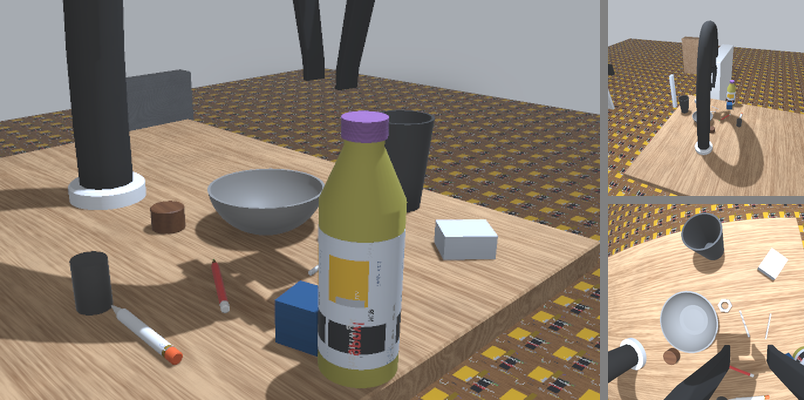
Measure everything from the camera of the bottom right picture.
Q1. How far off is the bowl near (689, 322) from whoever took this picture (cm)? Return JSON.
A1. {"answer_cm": 33.9}

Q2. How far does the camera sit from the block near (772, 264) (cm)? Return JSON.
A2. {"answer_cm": 27.2}

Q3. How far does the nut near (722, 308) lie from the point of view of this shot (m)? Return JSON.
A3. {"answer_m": 0.311}

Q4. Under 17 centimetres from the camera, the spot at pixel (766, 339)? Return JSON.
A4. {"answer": false}

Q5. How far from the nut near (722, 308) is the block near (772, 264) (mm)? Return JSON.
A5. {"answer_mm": 138}

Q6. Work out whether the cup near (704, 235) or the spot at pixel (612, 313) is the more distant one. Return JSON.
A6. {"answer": "spot at pixel (612, 313)"}

